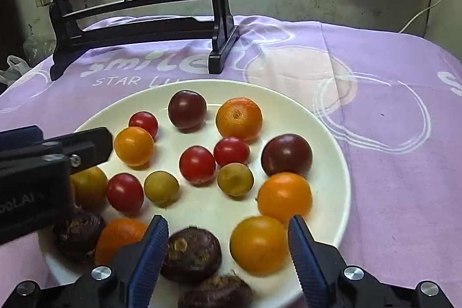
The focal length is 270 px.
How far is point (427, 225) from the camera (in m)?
0.172
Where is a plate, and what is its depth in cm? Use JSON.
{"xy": [204, 207], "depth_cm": 21.0}
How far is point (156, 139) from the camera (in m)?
0.272
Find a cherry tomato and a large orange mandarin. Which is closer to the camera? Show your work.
Cherry tomato: pixel (196, 163), depth ≈ 21.2 cm
Large orange mandarin: pixel (238, 117), depth ≈ 24.2 cm
Compare the depths: 21.2 < 24.2
Closer to the camera: cherry tomato
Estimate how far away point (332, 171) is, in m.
0.200
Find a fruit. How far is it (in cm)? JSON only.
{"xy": [258, 240], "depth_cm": 15.1}
